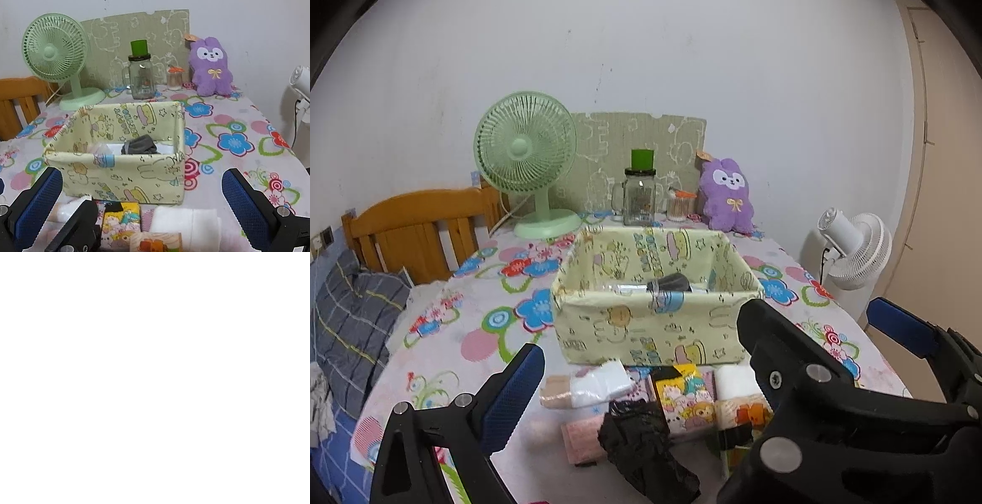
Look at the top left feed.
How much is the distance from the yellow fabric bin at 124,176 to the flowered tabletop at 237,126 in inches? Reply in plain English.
My estimate is 12.2 in.
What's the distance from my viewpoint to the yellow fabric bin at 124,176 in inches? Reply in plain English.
Roughly 9.4 in from the viewpoint.
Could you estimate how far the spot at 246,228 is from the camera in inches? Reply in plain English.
Roughly 3.1 in from the viewpoint.
